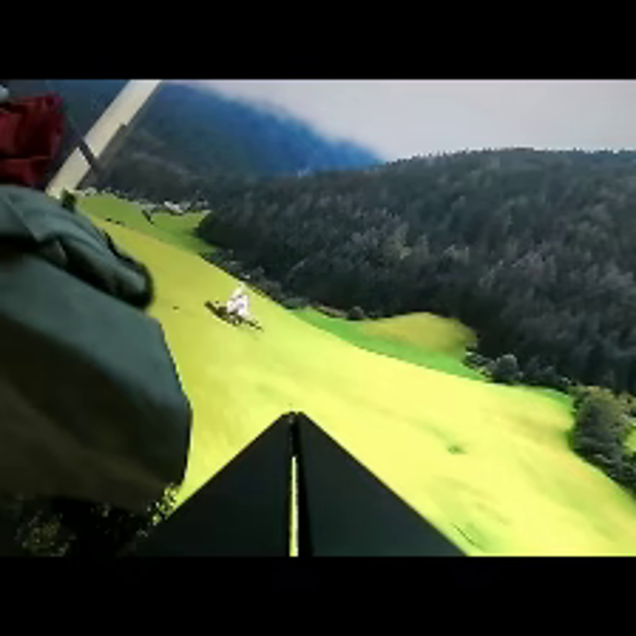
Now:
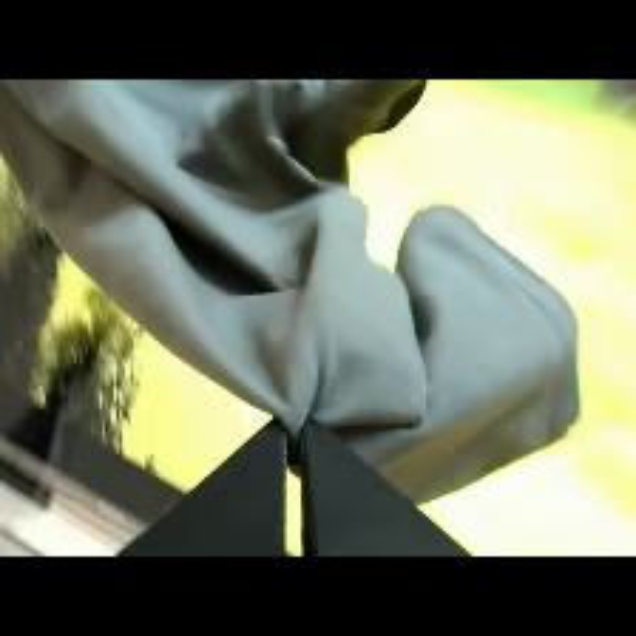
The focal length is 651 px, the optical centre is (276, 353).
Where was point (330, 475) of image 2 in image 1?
on the gripper
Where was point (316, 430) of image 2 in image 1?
on the gripper
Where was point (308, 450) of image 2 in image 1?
on the gripper
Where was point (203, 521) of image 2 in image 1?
on the gripper
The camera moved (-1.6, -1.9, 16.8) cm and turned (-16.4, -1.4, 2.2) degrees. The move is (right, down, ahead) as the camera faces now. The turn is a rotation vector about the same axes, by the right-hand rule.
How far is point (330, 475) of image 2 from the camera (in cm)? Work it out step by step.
Match in image 1: it moves with the camera, so can't triangulate
Estimated depth ≈ 12.7 cm
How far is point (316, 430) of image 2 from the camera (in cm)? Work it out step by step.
Match in image 1: it moves with the camera, so can't triangulate
Estimated depth ≈ 15.1 cm
